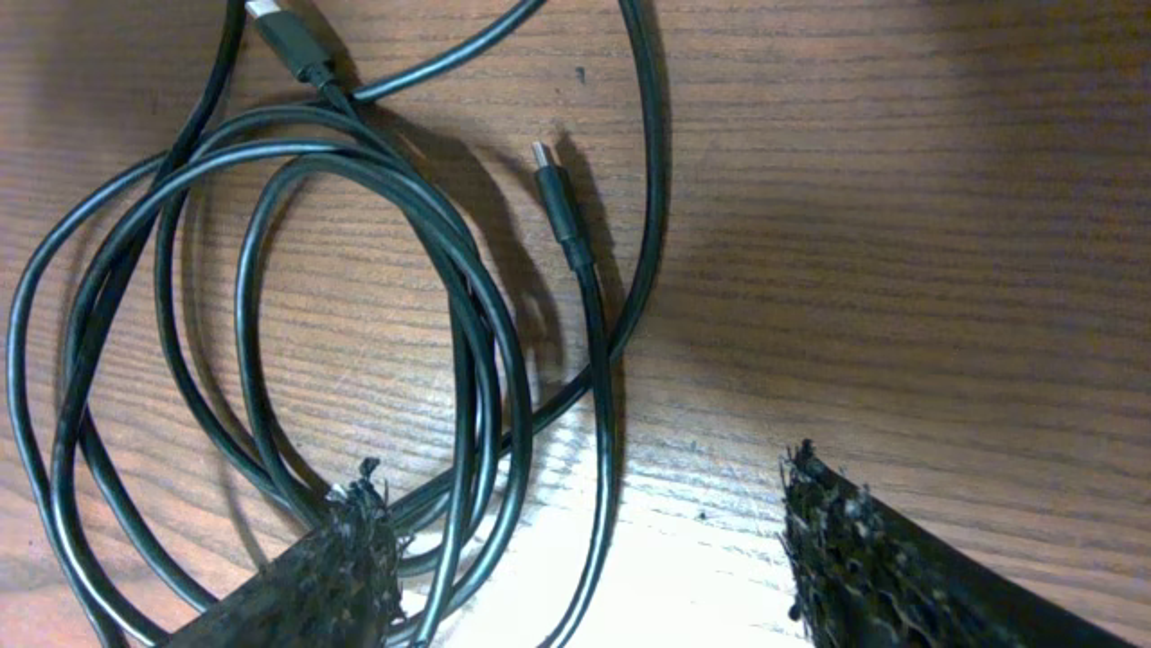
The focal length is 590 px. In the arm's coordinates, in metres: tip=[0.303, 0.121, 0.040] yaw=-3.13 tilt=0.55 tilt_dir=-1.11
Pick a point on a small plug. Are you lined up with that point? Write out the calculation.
Small plug: pixel (553, 182)
Where the gripper would land: (621, 478)
Offset right in the image ≈ -0.015 m
Offset up in the image ≈ 0.070 m
Image right, in the arm's axes = (cos(yaw), sin(yaw)) = (cos(-3.13), sin(-3.13)) = (-1.000, -0.012)
Image up, in the arm's axes = (-sin(yaw), cos(yaw)) = (0.012, -1.000)
Move = offset right · image right + offset up · image up = -0.015 · (-1.000, -0.012) + 0.070 · (0.012, -1.000) = (0.016, -0.070) m
Target = tip + move = (0.303, 0.121) + (0.016, -0.070) = (0.319, 0.051) m
Length of the move = √(0.016² + (-0.070)²) = 0.072 m
Lined up (within 0.02 m)? 0.072 ≥ 0.02, so no
